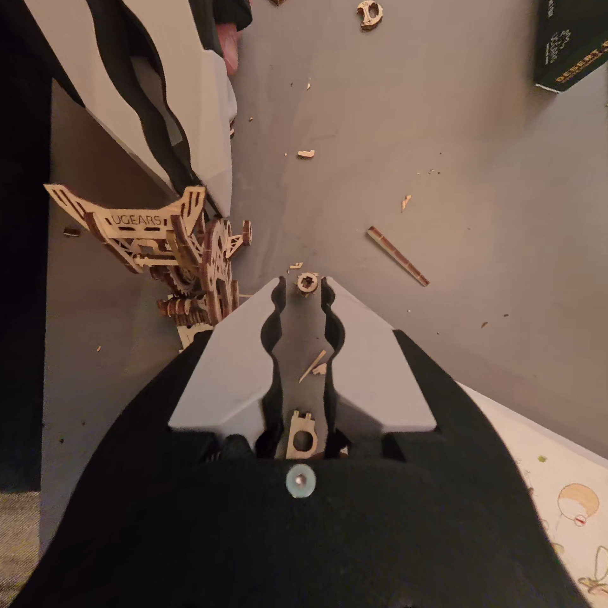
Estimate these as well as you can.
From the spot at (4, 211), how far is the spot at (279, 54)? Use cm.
20.9

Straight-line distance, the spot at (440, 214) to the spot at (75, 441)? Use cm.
28.7

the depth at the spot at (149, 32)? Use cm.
9.5

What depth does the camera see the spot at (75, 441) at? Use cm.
17.1

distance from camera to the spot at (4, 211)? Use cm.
16.1

